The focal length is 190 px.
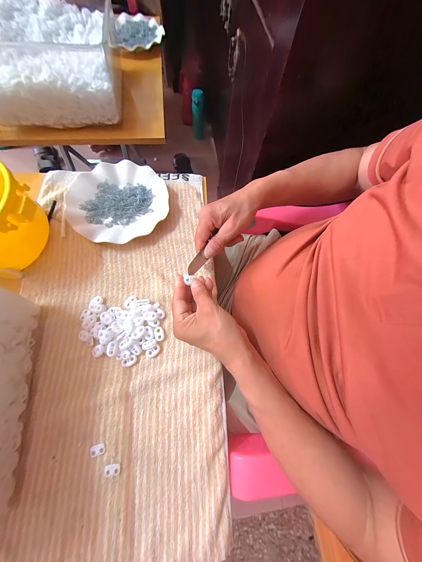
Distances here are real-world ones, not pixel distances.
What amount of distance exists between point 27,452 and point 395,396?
0.425 metres

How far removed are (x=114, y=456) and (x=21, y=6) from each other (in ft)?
2.891

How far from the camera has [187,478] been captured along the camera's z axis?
0.253m

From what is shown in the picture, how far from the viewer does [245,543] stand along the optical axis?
1.966 ft

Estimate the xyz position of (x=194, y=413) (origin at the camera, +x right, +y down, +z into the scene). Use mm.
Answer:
(-24, 191, 274)

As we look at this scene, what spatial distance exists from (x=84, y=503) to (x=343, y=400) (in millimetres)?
338

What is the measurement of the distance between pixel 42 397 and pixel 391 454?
0.413m

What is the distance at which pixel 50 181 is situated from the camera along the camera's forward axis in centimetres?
38.5

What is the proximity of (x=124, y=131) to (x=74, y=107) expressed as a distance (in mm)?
98

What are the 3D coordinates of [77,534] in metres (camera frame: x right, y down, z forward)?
(-0.163, 0.308, 0.232)

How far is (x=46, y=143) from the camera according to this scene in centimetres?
44.1

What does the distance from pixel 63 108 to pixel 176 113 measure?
97.7cm

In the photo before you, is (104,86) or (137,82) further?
(137,82)

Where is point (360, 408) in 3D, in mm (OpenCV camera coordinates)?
(141, 120, 180)

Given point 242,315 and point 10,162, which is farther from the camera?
point 10,162

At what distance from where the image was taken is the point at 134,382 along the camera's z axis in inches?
11.10

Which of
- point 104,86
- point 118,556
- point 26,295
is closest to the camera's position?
point 118,556

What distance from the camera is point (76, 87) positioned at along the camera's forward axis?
37.3cm

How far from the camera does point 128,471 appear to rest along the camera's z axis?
25.1 cm

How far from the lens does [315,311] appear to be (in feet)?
0.733

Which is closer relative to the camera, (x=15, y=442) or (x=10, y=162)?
(x=15, y=442)

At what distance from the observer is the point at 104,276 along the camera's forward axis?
0.333m

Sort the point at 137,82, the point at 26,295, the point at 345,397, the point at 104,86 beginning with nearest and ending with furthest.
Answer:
the point at 345,397 < the point at 26,295 < the point at 104,86 < the point at 137,82
